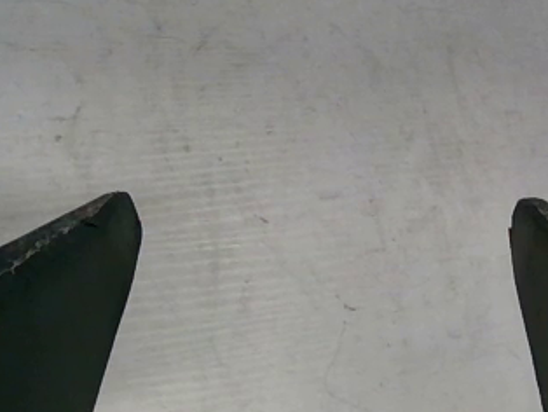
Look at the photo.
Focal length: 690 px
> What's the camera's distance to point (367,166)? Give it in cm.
34.5cm
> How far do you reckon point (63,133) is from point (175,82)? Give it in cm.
5.5cm
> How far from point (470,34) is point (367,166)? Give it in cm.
12.0cm
